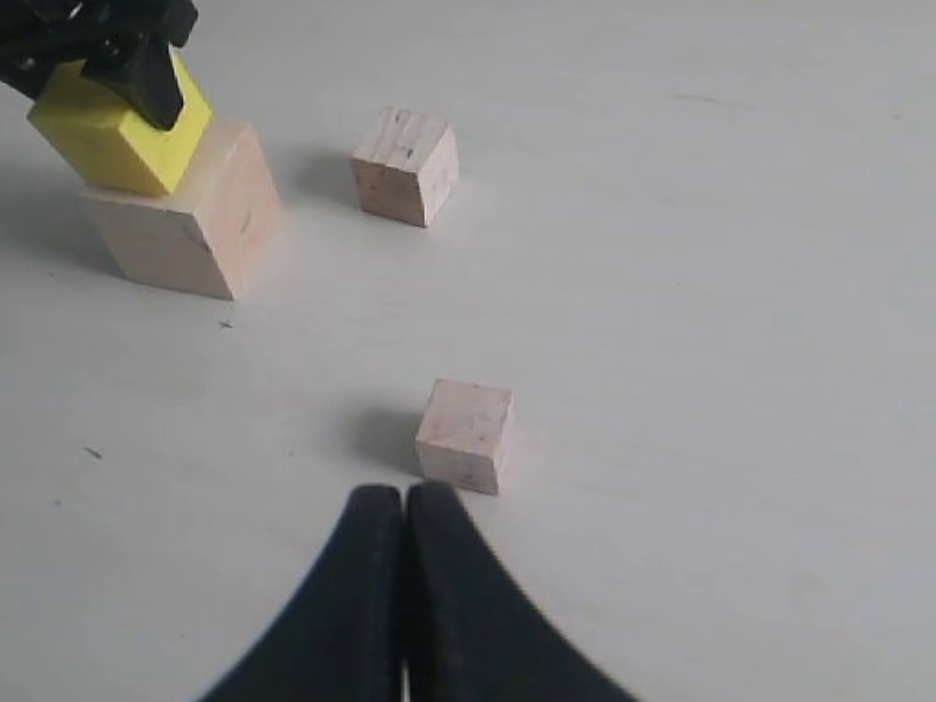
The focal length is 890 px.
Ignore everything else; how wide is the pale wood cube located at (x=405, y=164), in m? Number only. 0.070
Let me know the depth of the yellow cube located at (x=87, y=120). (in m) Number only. 0.461
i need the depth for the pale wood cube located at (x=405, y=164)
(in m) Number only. 0.537
